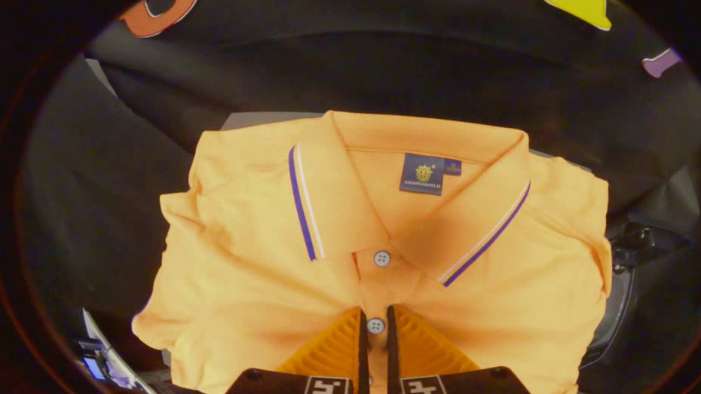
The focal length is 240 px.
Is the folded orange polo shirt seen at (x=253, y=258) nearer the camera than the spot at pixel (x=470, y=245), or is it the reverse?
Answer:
the spot at pixel (x=470, y=245)
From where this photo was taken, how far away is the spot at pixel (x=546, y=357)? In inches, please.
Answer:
3 in
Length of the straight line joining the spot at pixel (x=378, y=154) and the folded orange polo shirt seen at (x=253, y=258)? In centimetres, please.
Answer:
12 cm
